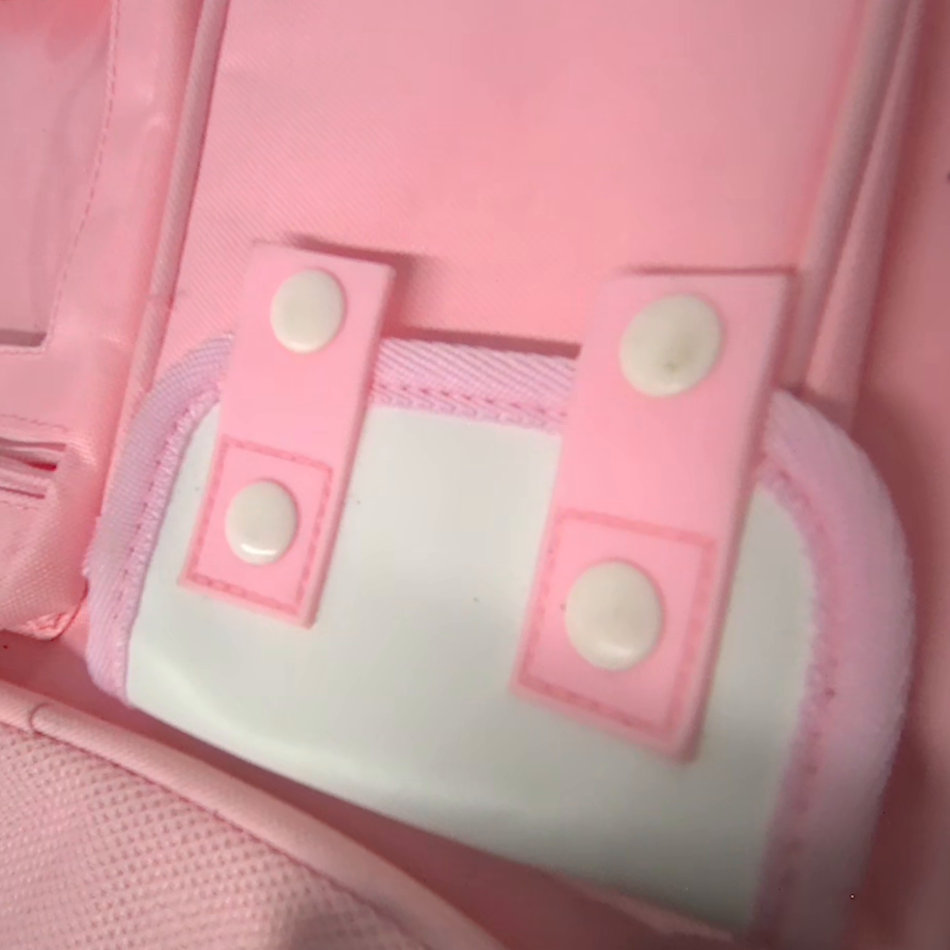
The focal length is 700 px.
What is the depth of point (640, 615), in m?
0.083
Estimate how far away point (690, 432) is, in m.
0.084
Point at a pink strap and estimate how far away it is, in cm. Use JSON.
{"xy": [658, 459], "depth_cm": 8.6}
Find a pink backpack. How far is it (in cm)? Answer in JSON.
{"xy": [506, 451], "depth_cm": 9.4}
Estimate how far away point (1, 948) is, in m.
0.112
